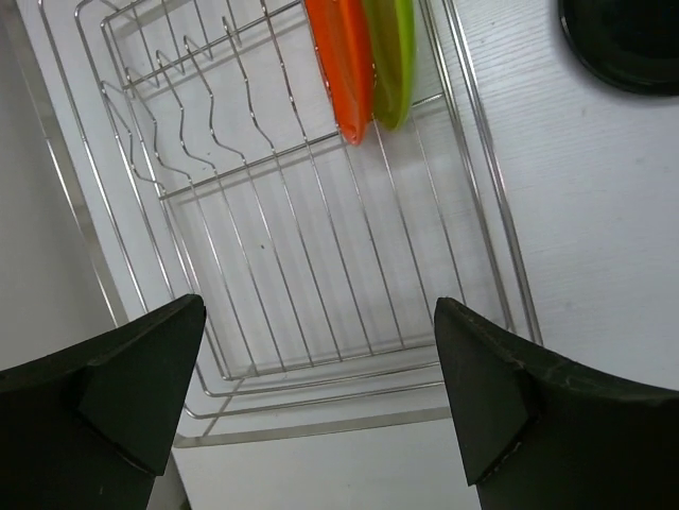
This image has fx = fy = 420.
Question: With the lime green plate located at <389, 16> as reference, answer right or left: where is the black plate located at <626, 39> in the image?
Answer: Right.

Question: If the black plate located at <626, 39> stays put, which way does the dish rack located at <319, 244> go to reach it, right or left?
Answer: Right.

Question: In the picture, is the black plate located at <626, 39> further left or further right than the orange plate located at <337, 20>?
Answer: Right.

Question: The lime green plate located at <389, 16> is fixed. To meet it, should the dish rack located at <319, 244> go farther from the camera or closer to the camera? Reply with one of those two words.
Answer: Closer.

Question: Is the dish rack located at <319, 244> a place that the orange plate located at <337, 20> reaches by moving closer to the camera or farther from the camera?
Answer: Farther.

Question: If the robot picked up the lime green plate located at <389, 16> and carried it over to the dish rack located at <319, 244>, would it move up or down in the image?
Answer: Down.

Question: quick one: in the image, would the black plate located at <626, 39> go down or up to get to the dish rack located at <319, 244>?
Answer: Down.

